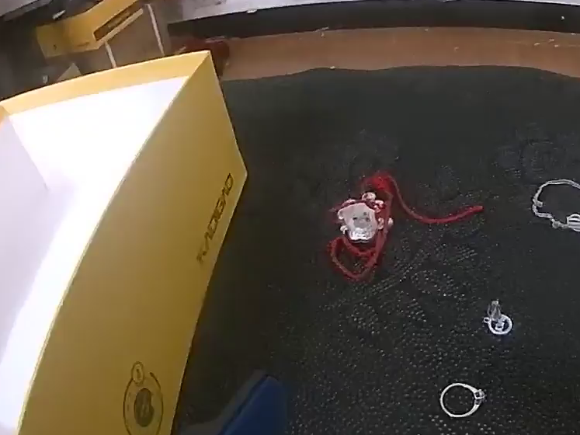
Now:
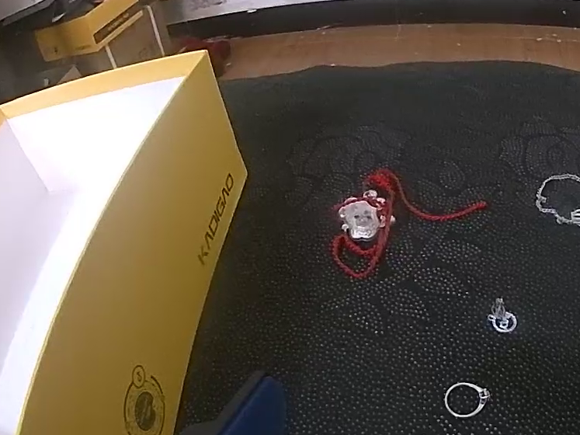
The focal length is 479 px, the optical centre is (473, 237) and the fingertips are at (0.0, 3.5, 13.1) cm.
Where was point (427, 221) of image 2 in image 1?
[424, 224]
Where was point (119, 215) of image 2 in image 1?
[120, 214]
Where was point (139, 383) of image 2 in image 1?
[138, 380]
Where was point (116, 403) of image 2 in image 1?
[116, 400]
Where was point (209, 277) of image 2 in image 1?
[207, 277]
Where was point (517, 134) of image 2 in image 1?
[512, 140]
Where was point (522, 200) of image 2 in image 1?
[517, 204]
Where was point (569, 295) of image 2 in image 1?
[562, 298]
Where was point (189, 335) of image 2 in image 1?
[188, 335]
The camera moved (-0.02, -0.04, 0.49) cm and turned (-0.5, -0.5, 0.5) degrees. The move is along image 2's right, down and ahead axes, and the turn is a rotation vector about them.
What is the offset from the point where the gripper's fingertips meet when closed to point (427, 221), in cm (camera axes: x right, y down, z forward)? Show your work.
In image 1: (424, 224)
Lens distortion: small
With the camera's turn undone = (424, 224) rotated by (0.5, 0.5, -0.5) degrees = (428, 220)
Disparity in x = 428 - 427 = 1 px, too small to triangulate
Estimated depth: about 30.7 cm
Right of the camera = (x - centre x) * depth / focal length = (427 - 473) * 30.7 / 479 = -2.9 cm
Down from the camera = (y - centre y) * depth / focal length = (221 - 237) * 30.7 / 479 = -1.0 cm
From the fingertips = (right, down, depth) - fingertips = (-2.9, -1.0, 30.7) - (0.0, 3.5, 13.1) = (-2.9, -4.5, 17.6) cm
Would closing now pinch that exact spot? no
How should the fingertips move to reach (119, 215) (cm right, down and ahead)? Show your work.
In image 1: (120, 214)
Lens distortion: too large to triangulate
Estimated depth: about 17.0 cm
Right of the camera: about -15.8 cm
Down from the camera: about -1.0 cm
From the fingertips = (right, down, depth) - fingertips = (-15.8, -1.0, 17.0) - (0.0, 3.5, 13.1) = (-15.8, -4.5, 3.9) cm
Would closing now pinch that exact spot? no
